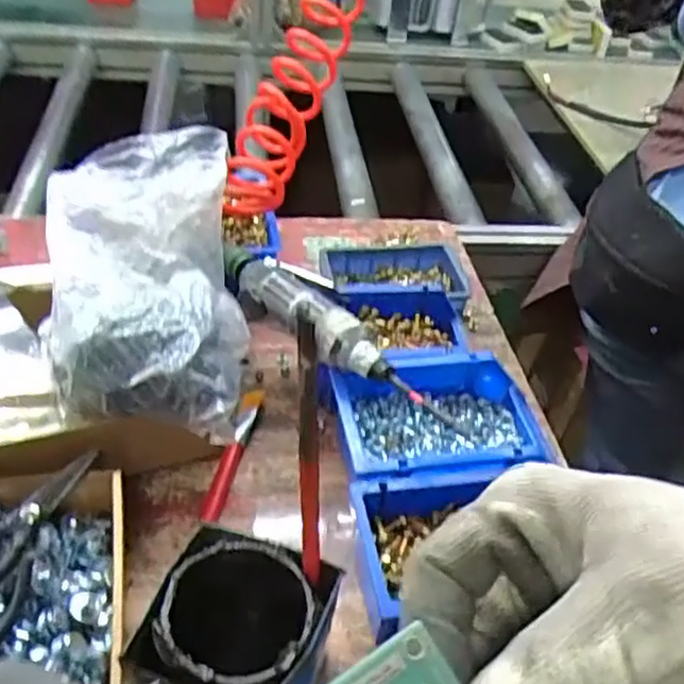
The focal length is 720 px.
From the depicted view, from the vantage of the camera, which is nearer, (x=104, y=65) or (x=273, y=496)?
(x=273, y=496)

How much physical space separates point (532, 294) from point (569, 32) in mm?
831

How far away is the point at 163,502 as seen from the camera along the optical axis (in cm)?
57.0

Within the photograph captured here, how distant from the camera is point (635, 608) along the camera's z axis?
0.561 feet

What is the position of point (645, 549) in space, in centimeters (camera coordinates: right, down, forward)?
(7.8, 5.3, 18.4)

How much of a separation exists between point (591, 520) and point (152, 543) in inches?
16.13

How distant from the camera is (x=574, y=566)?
0.653 ft

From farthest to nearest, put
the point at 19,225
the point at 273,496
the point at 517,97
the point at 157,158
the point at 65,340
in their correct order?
the point at 517,97 → the point at 19,225 → the point at 157,158 → the point at 273,496 → the point at 65,340

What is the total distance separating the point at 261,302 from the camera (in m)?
0.606

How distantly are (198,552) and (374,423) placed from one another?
211 mm

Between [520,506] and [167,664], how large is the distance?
244 millimetres

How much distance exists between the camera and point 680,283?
2.339 ft

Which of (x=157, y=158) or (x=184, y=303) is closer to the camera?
(x=184, y=303)

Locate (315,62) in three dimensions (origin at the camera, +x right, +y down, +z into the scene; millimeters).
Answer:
(-30, -318, 816)

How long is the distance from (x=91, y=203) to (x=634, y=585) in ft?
1.730

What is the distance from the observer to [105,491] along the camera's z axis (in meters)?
0.524

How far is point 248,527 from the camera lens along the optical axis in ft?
1.828

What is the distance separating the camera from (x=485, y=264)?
96.7 centimetres

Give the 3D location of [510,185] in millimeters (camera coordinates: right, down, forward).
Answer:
(526, -489, 2244)

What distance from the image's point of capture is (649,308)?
2.464 ft

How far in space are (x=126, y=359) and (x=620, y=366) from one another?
0.636 meters

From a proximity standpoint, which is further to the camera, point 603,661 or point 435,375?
point 435,375

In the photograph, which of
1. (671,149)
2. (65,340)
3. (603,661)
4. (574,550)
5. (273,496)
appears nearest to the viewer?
(603,661)
